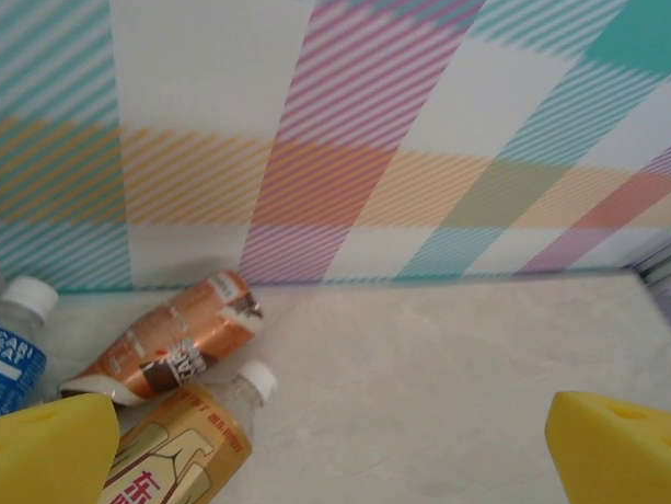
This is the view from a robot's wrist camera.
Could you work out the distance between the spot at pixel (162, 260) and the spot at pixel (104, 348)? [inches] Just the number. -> 3.1
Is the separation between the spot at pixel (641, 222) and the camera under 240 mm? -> no
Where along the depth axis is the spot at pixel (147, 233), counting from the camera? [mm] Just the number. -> 311
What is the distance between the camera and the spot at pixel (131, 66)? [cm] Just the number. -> 20.5
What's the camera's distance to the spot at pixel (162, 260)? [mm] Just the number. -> 342
